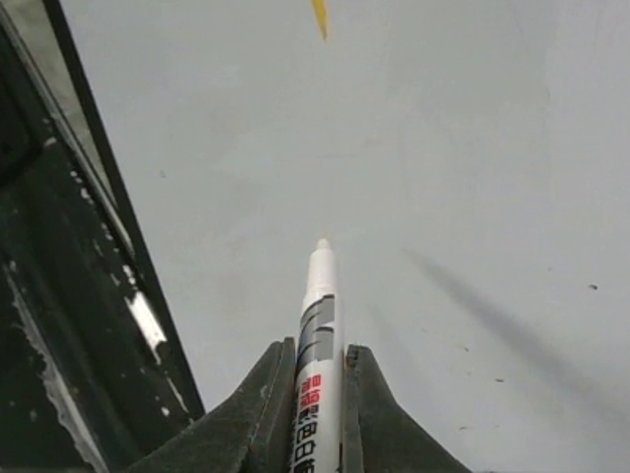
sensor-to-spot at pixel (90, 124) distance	9.0 inches.
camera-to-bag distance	Can't see any bag.
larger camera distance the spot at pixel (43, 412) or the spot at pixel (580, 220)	The spot at pixel (43, 412).
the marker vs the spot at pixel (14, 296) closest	The marker.
